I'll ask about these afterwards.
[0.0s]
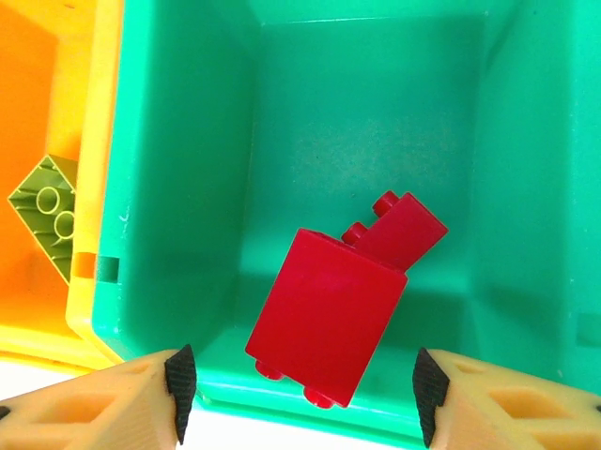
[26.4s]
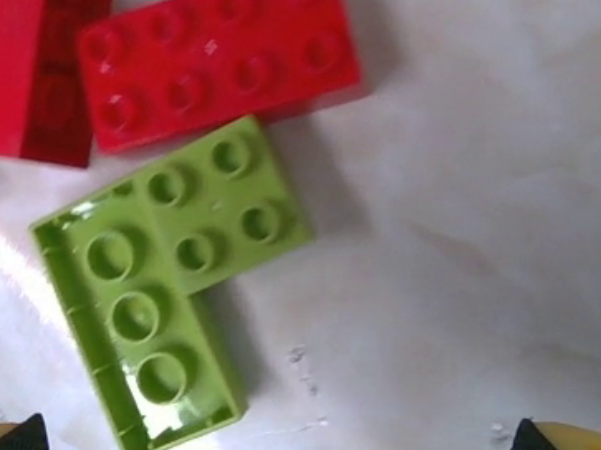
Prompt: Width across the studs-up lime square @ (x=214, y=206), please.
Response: 3 centimeters.

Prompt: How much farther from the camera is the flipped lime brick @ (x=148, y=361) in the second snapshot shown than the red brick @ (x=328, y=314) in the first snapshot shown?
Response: 6 centimeters.

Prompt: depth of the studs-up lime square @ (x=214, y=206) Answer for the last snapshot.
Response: 15 centimeters.

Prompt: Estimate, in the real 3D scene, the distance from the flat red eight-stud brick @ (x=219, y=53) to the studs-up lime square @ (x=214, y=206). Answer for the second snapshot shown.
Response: 3 centimeters.

